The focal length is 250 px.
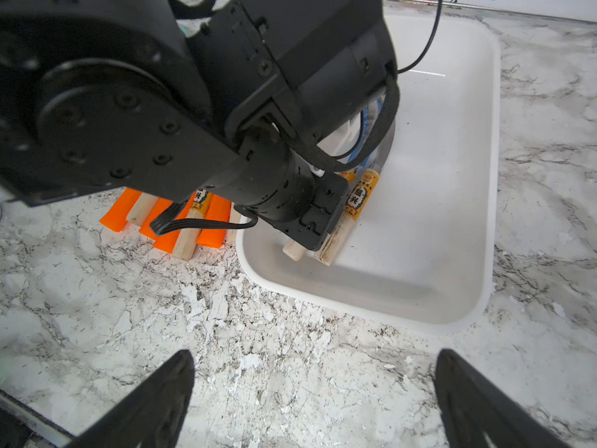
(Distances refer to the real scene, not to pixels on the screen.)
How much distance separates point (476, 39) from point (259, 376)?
463 mm

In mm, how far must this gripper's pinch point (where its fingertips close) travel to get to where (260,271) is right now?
173

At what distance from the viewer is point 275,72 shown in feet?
0.363

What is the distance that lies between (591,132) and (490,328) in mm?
281

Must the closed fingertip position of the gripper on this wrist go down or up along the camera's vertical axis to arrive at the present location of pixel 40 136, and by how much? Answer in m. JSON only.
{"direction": "up", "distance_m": 0.073}

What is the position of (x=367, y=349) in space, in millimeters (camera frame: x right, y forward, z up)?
(79, 283, -133)

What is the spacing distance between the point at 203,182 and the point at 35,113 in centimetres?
6.4

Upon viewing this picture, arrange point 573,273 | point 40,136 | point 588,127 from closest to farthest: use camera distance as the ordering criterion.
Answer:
point 40,136 < point 573,273 < point 588,127

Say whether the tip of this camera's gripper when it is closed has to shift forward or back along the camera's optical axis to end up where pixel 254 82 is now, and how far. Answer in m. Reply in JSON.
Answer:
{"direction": "forward", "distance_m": 0.020}

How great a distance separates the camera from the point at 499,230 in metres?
0.296

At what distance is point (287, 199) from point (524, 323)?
0.291 meters

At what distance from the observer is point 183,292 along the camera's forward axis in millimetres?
335

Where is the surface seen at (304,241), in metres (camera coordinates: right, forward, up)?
(0.006, 0.225, -0.015)

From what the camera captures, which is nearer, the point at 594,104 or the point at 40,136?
the point at 40,136

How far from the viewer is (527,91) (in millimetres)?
342

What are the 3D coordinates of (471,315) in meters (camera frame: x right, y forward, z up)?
(0.150, 0.213, -0.074)

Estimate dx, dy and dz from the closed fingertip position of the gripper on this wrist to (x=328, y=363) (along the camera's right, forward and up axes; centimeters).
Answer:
(3.1, 19.0, -9.7)

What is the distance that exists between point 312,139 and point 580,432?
36.7 centimetres

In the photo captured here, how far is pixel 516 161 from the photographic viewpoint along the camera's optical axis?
1.038 feet

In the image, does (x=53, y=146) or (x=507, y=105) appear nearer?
(x=53, y=146)

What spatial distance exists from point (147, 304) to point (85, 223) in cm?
16.4

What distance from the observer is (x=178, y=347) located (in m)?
0.316

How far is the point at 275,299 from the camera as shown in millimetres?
315

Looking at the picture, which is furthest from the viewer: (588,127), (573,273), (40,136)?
(588,127)

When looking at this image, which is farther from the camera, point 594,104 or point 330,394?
point 594,104

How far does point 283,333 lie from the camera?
11.88 inches

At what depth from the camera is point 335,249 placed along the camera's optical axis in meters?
0.302
